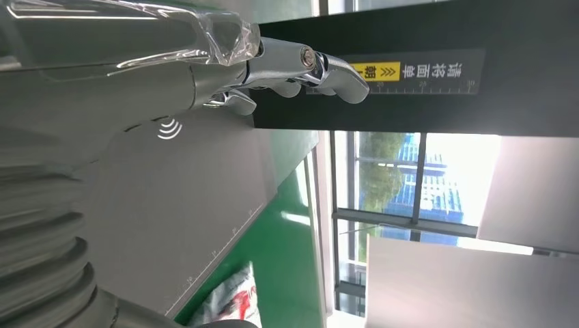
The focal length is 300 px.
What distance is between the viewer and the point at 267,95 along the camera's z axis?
0.389 m
